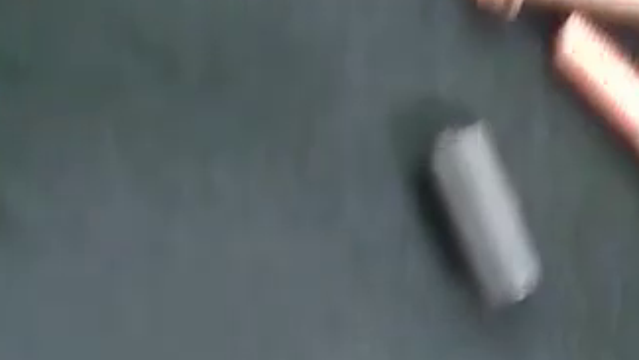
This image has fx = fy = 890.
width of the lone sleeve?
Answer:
Just about 0.015m.
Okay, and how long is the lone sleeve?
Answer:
I make the lone sleeve about 0.041m.
